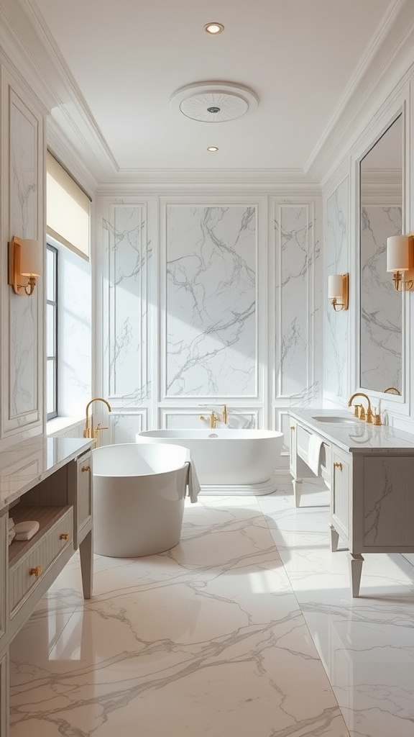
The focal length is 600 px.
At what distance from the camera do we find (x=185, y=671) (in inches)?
82.7

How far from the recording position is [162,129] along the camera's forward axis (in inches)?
168

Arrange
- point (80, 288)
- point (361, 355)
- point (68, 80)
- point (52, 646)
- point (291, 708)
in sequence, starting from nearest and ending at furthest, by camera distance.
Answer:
point (291, 708) → point (52, 646) → point (68, 80) → point (361, 355) → point (80, 288)

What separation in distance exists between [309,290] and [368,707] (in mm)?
3964

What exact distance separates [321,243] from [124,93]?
7.78 feet

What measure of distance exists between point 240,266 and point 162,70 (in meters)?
2.23

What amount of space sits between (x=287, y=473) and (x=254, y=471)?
0.77 m

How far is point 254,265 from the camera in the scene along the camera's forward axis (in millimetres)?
5410

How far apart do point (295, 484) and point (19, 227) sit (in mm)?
2630

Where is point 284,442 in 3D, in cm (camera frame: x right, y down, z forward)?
(70, 67, 541)

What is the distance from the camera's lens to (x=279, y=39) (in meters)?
3.06

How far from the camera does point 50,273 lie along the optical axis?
5.06 metres

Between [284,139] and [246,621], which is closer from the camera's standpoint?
[246,621]

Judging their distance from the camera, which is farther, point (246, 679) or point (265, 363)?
point (265, 363)

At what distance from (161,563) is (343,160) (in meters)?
3.22

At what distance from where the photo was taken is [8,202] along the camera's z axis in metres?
2.87

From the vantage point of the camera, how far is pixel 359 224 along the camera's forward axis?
13.4 ft

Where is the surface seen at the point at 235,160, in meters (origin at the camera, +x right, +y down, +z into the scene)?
(0.24, -1.73, 4.95)

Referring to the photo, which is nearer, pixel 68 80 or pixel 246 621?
pixel 246 621

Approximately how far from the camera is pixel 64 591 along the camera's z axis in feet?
9.45

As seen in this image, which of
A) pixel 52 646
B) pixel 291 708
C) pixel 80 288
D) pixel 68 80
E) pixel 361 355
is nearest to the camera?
pixel 291 708

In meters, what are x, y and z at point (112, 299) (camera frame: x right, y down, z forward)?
(-0.86, -0.63, 5.41)

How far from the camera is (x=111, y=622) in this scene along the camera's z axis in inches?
98.7
